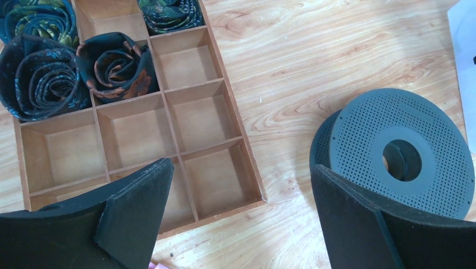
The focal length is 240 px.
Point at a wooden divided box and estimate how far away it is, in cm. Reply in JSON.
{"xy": [83, 148], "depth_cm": 32.5}
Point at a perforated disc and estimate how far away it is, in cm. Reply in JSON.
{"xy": [390, 124], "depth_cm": 31.8}
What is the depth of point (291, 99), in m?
0.383
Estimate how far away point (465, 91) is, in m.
0.426
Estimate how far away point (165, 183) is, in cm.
14.0
